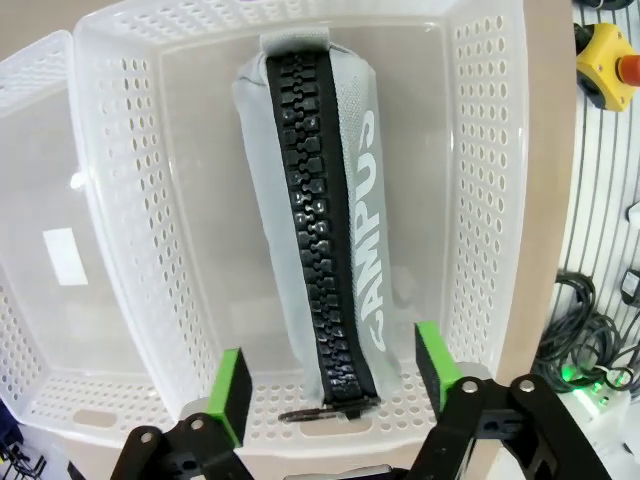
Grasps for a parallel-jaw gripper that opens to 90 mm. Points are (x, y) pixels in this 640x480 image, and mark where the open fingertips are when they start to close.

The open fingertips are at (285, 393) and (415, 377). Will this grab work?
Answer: No

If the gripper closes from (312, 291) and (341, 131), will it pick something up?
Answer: No

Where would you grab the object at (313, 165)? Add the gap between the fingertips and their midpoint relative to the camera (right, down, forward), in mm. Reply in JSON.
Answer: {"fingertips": [[256, 266], [408, 255]], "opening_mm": 75, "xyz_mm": [5, 8, 177]}

